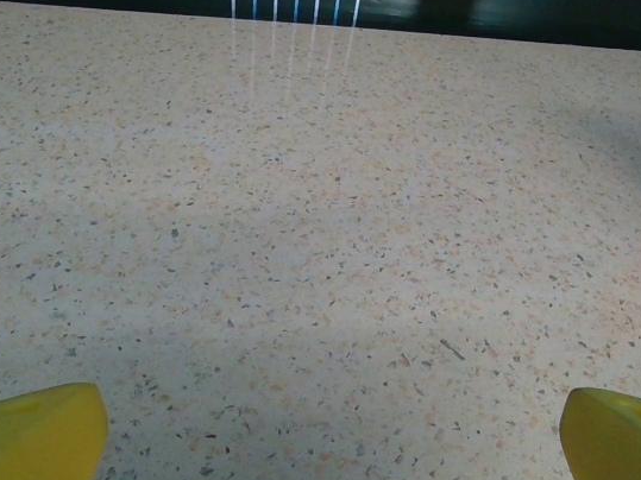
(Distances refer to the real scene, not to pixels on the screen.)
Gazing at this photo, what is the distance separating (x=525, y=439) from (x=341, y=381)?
0.073 meters

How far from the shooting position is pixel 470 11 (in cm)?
44.0

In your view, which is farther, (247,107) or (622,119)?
(622,119)

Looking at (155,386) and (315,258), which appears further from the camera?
(315,258)

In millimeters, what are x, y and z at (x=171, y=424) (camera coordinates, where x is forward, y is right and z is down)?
(162, -52, 65)

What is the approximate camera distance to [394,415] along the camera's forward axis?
6.90 inches

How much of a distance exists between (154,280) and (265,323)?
0.053m

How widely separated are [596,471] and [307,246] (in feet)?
0.528

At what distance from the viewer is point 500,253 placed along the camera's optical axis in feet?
0.792

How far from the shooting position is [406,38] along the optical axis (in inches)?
16.02

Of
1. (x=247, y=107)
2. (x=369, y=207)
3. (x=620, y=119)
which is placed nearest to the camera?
(x=369, y=207)

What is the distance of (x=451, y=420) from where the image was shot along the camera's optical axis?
17.7 centimetres

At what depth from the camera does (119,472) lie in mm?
150

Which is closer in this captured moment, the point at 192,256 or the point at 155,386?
the point at 155,386

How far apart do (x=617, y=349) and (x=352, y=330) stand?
12.4 cm

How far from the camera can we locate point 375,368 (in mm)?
187

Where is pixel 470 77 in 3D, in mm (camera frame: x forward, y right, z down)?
(372, 121, -131)

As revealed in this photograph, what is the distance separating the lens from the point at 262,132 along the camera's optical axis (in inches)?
11.22

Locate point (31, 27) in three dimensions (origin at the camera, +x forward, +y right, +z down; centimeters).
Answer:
(33.5, -21.0, -15.4)

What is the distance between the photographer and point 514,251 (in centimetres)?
24.4

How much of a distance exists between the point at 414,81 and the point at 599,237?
17.7 centimetres

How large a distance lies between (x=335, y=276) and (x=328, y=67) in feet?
0.661

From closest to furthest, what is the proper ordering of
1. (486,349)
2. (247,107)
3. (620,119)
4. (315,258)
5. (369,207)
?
(486,349) < (315,258) < (369,207) < (247,107) < (620,119)
